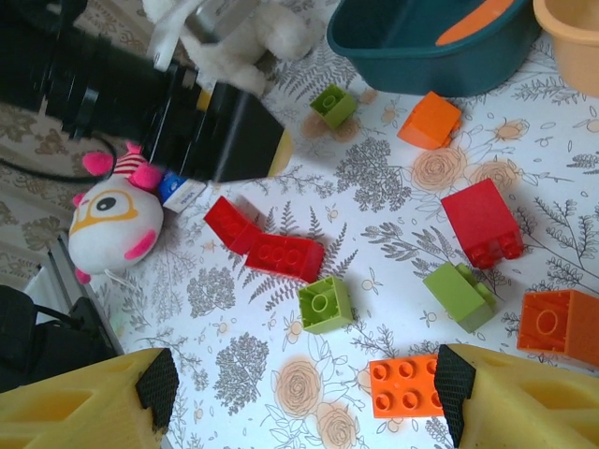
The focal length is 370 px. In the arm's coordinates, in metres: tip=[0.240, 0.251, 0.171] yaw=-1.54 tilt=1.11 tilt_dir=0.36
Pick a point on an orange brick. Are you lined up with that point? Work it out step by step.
Orange brick: at (402, 383)
Going straight down, the gripper lands at: (458, 411)
Gap right in the picture ≈ -0.024 m
Gap up in the picture ≈ 0.015 m
Picture right, in the arm's axes = (cos(yaw), sin(yaw)) = (cos(-1.54), sin(-1.54)) = (0.031, -1.000)
Picture up, in the arm's axes = (-sin(yaw), cos(yaw)) = (1.000, 0.031)
Move = gap right * picture right + gap up * picture up = -0.024 * (0.031, -1.000) + 0.015 * (1.000, 0.031) = (0.014, 0.024) m
New position = tip + move = (0.240, 0.251) + (0.014, 0.024) = (0.254, 0.275) m
Length of the move = sqrt(0.014^2 + 0.024^2) = 0.028 m
Lined up (within 0.02 m)? 0.028 >= 0.02, so no
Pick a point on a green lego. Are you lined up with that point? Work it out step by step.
Green lego: at (466, 299)
Going straight down, the gripper lands at: (458, 411)
Gap right in the picture ≈ 0.024 m
Gap up in the picture ≈ 0.050 m
Picture right, in the arm's axes = (cos(yaw), sin(yaw)) = (cos(-1.54), sin(-1.54)) = (0.031, -1.000)
Picture up, in the arm's axes = (-sin(yaw), cos(yaw)) = (1.000, 0.031)
Move = gap right * picture right + gap up * picture up = 0.024 * (0.031, -1.000) + 0.050 * (1.000, 0.031) = (0.051, -0.022) m
New position = tip + move = (0.240, 0.251) + (0.051, -0.022) = (0.291, 0.229) m
Length of the move = sqrt(0.051^2 + (-0.022)^2) = 0.056 m
Lined up (within 0.02 m)? 0.056 >= 0.02, so no
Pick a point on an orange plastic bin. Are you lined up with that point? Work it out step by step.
Orange plastic bin: at (581, 50)
Going straight down, the gripper lands at: (458, 411)
Gap right in the picture ≈ 0.119 m
Gap up in the picture ≈ 0.163 m
Picture right, in the arm's axes = (cos(yaw), sin(yaw)) = (cos(-1.54), sin(-1.54)) = (0.031, -1.000)
Picture up, in the arm's axes = (-sin(yaw), cos(yaw)) = (1.000, 0.031)
Move = gap right * picture right + gap up * picture up = 0.119 * (0.031, -1.000) + 0.163 * (1.000, 0.031) = (0.167, -0.114) m
New position = tip + move = (0.240, 0.251) + (0.167, -0.114) = (0.407, 0.137) m
Length of the move = sqrt(0.167^2 + (-0.114)^2) = 0.202 m
Lined up (within 0.02 m)? 0.202 >= 0.02, so no
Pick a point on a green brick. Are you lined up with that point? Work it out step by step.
Green brick: at (333, 105)
Going straight down, the gripper lands at: (458, 411)
Gap right in the picture ≈ -0.045 m
Gap up in the picture ≈ 0.260 m
Picture right, in the arm's axes = (cos(yaw), sin(yaw)) = (cos(-1.54), sin(-1.54)) = (0.031, -1.000)
Picture up, in the arm's axes = (-sin(yaw), cos(yaw)) = (1.000, 0.031)
Move = gap right * picture right + gap up * picture up = -0.045 * (0.031, -1.000) + 0.260 * (1.000, 0.031) = (0.259, 0.053) m
New position = tip + move = (0.240, 0.251) + (0.259, 0.053) = (0.499, 0.304) m
Length of the move = sqrt(0.259^2 + 0.053^2) = 0.264 m
Lined up (within 0.02 m)? 0.264 >= 0.02, so no
